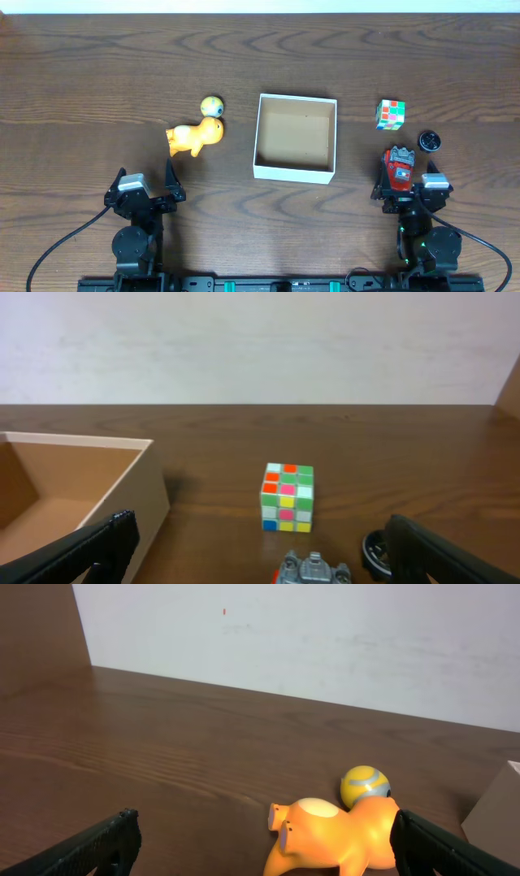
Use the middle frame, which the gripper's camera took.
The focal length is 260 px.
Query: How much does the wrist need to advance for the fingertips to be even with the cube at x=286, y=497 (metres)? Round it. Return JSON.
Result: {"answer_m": 0.15}
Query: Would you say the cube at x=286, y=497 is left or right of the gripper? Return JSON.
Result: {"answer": "right"}
